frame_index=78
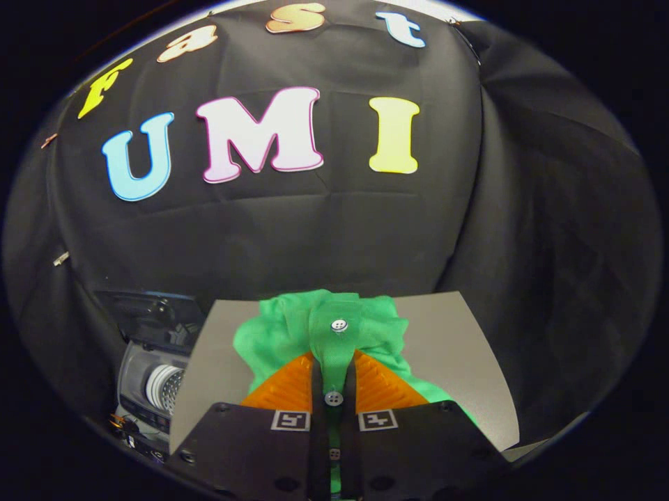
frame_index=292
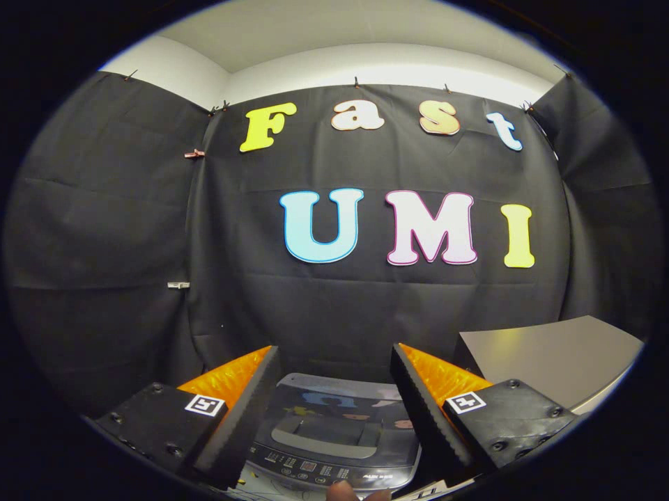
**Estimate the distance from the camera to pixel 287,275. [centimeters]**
about 65.1 cm

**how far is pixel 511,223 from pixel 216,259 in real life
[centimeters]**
about 102.1 cm

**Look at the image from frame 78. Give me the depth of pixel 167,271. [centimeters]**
about 69.0 cm

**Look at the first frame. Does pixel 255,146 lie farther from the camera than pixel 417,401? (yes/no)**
yes

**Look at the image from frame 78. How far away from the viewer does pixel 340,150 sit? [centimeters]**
about 61.5 cm

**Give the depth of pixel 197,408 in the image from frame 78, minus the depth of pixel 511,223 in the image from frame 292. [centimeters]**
-40.1 cm

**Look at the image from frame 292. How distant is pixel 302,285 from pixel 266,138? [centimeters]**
about 62.5 cm

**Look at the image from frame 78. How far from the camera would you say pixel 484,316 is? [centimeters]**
about 72.4 cm

